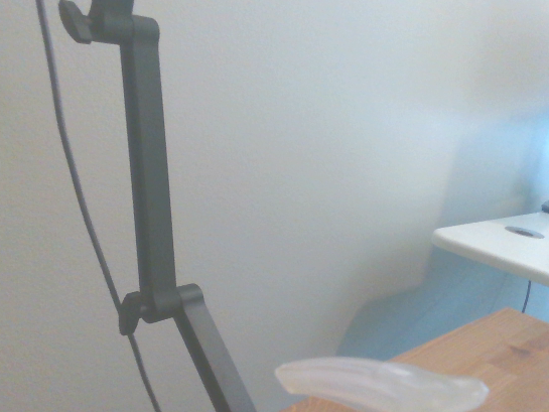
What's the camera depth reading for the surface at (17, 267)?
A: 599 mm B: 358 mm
A
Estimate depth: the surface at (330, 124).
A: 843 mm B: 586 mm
A
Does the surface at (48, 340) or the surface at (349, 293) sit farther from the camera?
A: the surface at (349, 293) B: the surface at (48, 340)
A
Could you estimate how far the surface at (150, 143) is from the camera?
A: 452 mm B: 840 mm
A
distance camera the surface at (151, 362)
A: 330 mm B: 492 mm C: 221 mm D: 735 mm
D
